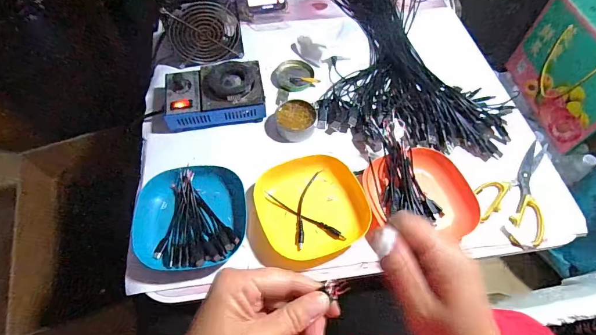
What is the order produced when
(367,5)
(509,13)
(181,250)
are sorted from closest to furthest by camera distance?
(181,250) → (367,5) → (509,13)

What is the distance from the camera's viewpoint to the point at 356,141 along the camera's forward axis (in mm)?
527

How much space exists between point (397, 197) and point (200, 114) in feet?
1.012

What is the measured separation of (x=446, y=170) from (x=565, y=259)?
547 mm

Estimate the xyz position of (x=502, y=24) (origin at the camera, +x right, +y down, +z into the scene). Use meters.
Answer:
(0.566, -0.395, 0.954)

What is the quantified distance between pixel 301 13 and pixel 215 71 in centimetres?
26.4

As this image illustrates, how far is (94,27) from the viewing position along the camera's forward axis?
0.800 m

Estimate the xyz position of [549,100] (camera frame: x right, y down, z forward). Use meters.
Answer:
(0.634, -0.167, 0.865)

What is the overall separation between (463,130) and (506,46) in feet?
2.079

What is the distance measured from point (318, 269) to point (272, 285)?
0.645 feet

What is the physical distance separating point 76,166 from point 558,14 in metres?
1.263

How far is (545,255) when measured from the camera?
81.8cm

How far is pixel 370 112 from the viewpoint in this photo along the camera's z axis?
53.4cm

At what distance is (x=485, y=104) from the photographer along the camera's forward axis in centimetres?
55.9

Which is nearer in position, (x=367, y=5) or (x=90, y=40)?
(x=367, y=5)

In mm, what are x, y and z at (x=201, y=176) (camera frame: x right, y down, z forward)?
(-133, 13, 468)

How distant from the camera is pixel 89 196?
0.931 meters

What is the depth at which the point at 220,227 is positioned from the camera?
43.9 centimetres

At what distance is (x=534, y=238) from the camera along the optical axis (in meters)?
0.444

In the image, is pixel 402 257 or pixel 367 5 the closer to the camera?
pixel 402 257

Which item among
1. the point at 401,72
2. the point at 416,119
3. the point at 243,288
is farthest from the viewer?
the point at 401,72

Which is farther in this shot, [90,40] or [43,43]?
[90,40]

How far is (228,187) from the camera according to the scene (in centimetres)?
46.3
